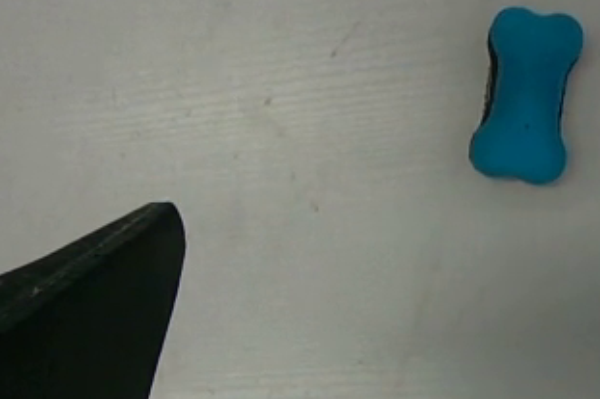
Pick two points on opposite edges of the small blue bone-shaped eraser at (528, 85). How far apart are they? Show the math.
Physical size: about 6.8 cm
Endpoints: (514, 177), (540, 14)
Apparent size = sqrt((540 - 514)^2 + (177 - 14)^2) = 165 px
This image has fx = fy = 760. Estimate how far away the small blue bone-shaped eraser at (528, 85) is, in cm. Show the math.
Depth = focal length * physical size / apparent size = 760 * 6.8 / 165 = 31.3 cm
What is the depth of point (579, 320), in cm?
31.8
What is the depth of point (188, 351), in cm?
32.6
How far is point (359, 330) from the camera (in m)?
0.323
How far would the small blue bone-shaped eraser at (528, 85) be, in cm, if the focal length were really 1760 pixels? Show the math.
Depth = focal length * physical size / apparent size = 1760 * 6.8 / 165 = 72.5 cm
